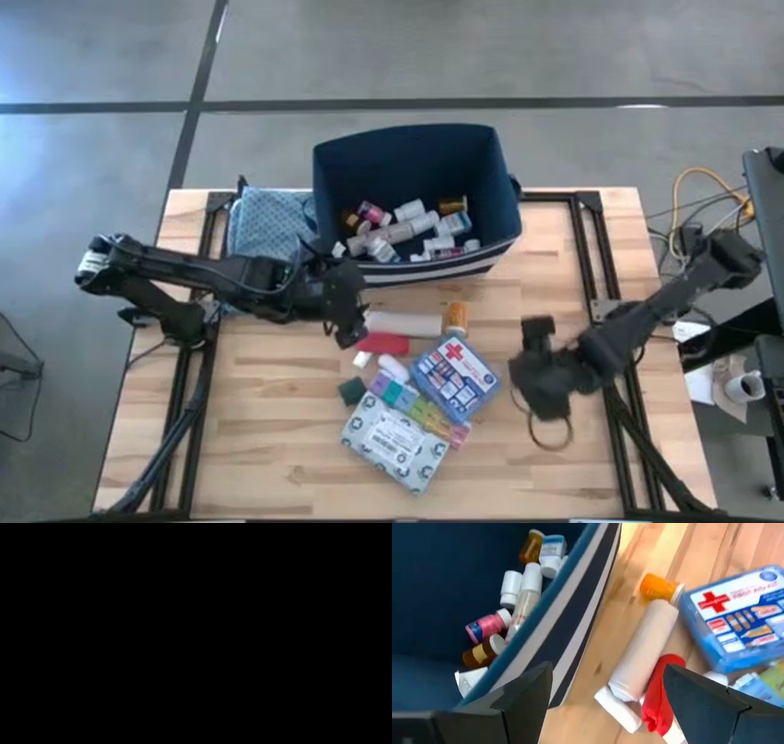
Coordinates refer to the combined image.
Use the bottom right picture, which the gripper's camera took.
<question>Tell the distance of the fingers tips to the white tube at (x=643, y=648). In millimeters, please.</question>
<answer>around 206 millimeters</answer>
